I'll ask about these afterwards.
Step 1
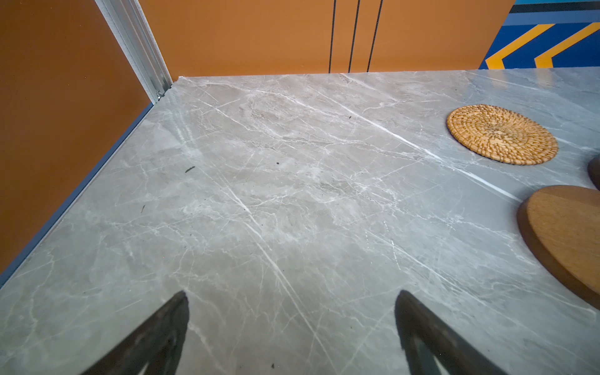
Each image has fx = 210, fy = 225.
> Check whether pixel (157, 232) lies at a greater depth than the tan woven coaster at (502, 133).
No
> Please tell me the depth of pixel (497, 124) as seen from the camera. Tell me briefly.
Somewhere near 26 centimetres.
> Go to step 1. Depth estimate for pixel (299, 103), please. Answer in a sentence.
It's 32 centimetres away.
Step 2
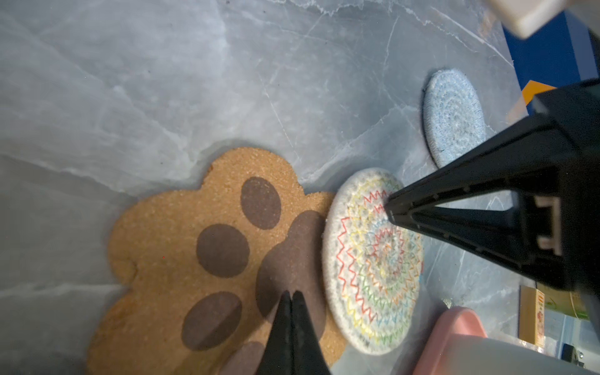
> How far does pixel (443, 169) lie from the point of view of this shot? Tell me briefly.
Maybe 12 centimetres.
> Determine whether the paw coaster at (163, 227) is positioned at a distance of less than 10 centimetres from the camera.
Yes
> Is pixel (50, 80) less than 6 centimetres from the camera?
No
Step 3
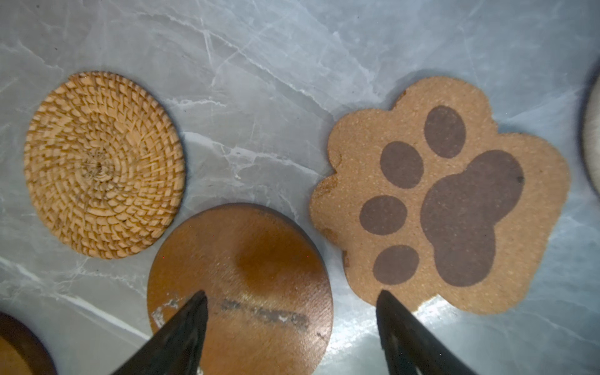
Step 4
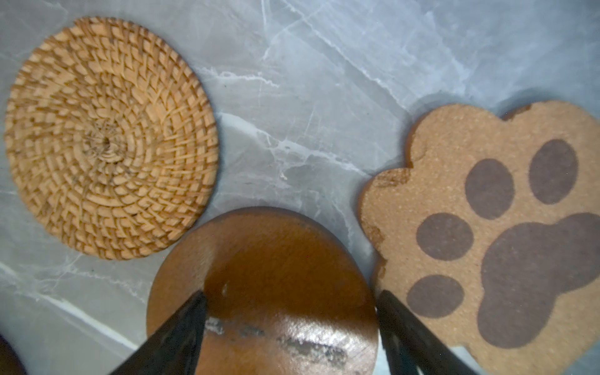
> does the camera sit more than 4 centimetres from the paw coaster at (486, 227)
Yes
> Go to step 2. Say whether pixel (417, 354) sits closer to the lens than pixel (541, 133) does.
No
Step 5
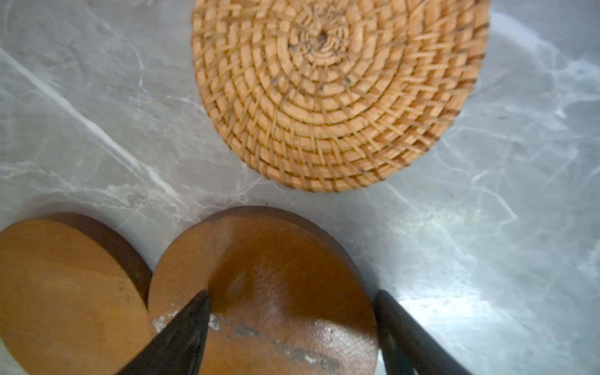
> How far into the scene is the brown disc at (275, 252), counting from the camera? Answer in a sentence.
It's 9 centimetres away.
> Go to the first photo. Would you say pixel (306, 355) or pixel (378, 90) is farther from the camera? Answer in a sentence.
I'd go with pixel (378, 90).
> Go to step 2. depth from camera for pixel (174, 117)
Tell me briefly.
Roughly 9 centimetres from the viewpoint.
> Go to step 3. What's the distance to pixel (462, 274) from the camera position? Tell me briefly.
Somewhere near 11 centimetres.
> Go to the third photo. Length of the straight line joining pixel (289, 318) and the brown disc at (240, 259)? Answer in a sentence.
It comes to 4 centimetres.
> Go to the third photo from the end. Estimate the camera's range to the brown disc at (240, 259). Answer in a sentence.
I'd say 12 centimetres.
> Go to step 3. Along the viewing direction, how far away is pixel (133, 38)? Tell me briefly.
Roughly 13 centimetres.
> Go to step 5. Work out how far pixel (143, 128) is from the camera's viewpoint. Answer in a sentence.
It's 10 centimetres away.
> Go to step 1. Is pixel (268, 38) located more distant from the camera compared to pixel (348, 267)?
Yes
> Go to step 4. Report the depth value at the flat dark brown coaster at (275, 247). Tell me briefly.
Approximately 9 centimetres.
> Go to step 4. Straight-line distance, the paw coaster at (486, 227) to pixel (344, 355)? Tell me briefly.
Just about 8 centimetres.
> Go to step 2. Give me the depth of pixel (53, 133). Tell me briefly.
7 centimetres.
